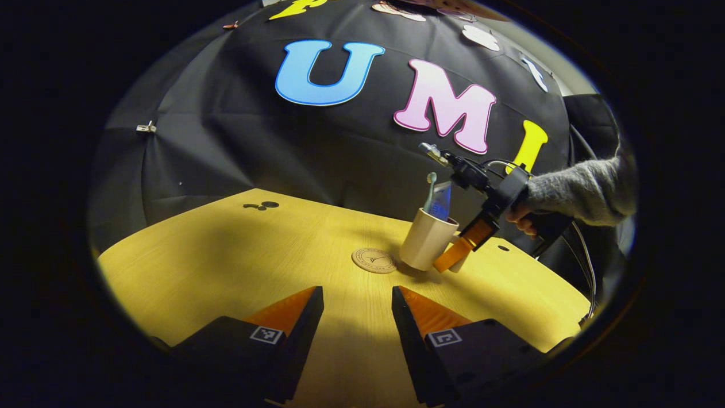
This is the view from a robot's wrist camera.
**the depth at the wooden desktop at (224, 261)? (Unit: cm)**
approximately 20.2 cm

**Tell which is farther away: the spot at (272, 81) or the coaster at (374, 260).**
the spot at (272, 81)

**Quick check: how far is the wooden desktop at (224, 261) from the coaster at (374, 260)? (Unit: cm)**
approximately 25.4 cm

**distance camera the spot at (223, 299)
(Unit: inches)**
approximately 5.4 in

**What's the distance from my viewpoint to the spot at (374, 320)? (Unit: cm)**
approximately 17.5 cm

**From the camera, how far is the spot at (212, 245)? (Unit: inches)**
approximately 8.7 in

